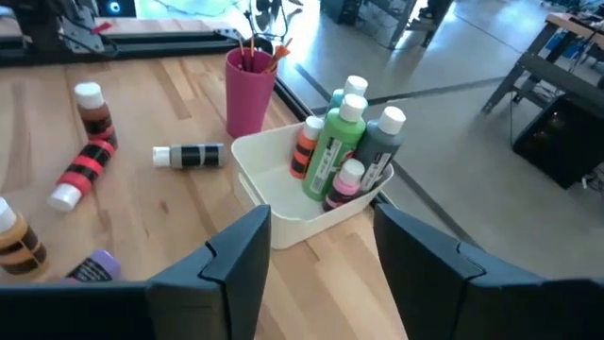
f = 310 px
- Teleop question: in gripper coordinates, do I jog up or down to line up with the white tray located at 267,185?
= down
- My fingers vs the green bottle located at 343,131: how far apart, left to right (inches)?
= 1.6 right
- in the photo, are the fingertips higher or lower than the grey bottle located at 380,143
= Lower
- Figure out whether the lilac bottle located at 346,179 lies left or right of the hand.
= right
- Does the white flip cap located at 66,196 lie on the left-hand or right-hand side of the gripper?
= left
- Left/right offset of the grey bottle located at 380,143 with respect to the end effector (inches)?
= 3.3 right
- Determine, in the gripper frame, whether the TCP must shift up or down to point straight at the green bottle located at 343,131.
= down
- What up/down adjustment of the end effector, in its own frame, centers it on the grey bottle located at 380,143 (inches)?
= 1.8 down
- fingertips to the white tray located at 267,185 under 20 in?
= Yes
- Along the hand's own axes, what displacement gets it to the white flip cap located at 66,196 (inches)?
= 10.9 left, 3.8 down, 8.5 forward
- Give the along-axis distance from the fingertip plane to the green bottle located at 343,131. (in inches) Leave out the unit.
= 10.2
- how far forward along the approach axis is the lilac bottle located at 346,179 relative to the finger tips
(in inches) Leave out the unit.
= 10.0
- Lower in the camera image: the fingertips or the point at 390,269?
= The point at 390,269
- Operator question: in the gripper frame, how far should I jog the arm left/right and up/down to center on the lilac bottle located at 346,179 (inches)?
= 1.8 right, 3.6 down
